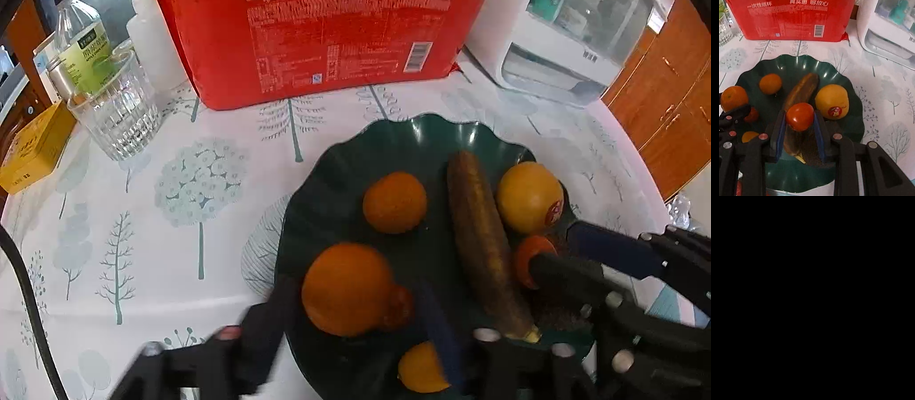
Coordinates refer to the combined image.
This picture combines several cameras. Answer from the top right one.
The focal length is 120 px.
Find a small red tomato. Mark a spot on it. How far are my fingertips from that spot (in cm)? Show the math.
Where the fingertips would meet: pixel (800, 115), depth ≈ 12.9 cm
Small red tomato: pixel (799, 116), depth ≈ 10.5 cm
Forward = object depth - fingertip depth = 10.5 - 12.9 = -2.4 cm
Right of the fingertips ≈ -0.1 cm
Down from the fingertips ≈ -0.6 cm
Distance = √(forward² + right² + down²) = √((-2.4)² + (-0.1)² + (-0.6)²) = 2.5 cm
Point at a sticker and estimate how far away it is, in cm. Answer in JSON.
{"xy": [835, 112], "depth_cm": 15.8}
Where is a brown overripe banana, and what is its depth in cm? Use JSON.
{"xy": [801, 90], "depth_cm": 18.1}
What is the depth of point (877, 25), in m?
0.190
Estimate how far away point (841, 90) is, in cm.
16.7
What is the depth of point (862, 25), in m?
0.239
